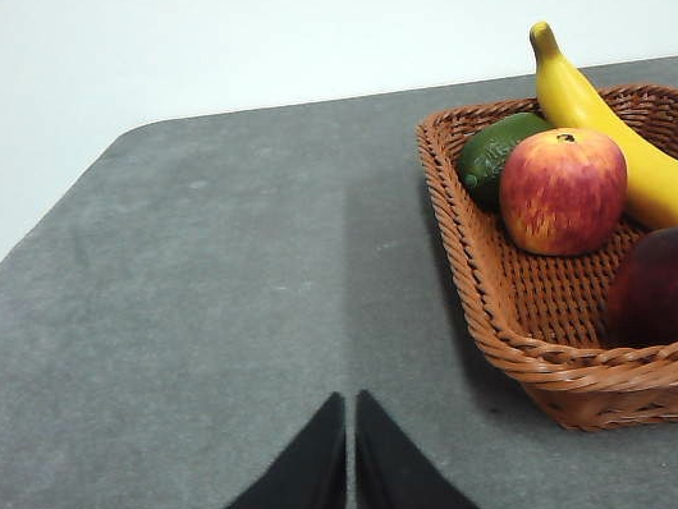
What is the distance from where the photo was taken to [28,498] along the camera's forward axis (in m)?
0.26

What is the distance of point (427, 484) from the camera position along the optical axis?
8.4 centimetres

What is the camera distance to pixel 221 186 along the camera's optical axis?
0.53 meters

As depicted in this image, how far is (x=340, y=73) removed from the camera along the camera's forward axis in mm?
692

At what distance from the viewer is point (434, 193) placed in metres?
0.33

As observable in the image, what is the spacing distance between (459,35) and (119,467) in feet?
1.93

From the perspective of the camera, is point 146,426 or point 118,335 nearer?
point 146,426

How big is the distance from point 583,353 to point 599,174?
141 mm

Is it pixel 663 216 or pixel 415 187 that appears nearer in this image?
pixel 663 216

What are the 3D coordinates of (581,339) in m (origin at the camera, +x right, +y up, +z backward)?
(0.119, -0.042, -0.284)

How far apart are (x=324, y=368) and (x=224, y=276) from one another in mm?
122

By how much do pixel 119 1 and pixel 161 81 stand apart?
0.298 feet

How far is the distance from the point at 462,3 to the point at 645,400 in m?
0.55

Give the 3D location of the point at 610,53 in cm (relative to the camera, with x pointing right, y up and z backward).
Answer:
(32.1, 23.8, -69.0)

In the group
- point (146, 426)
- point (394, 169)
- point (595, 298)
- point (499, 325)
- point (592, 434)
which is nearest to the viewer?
point (499, 325)

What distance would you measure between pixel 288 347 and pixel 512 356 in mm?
146

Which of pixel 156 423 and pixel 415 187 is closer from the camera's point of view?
pixel 156 423

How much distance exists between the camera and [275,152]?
0.59m

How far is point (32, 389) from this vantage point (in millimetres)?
319

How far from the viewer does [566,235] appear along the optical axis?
1.064ft

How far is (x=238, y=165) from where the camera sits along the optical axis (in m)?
0.57

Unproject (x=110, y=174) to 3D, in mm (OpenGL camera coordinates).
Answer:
(-231, 81, -597)

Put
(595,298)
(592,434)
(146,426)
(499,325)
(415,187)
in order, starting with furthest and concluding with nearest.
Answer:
(415,187), (595,298), (146,426), (592,434), (499,325)
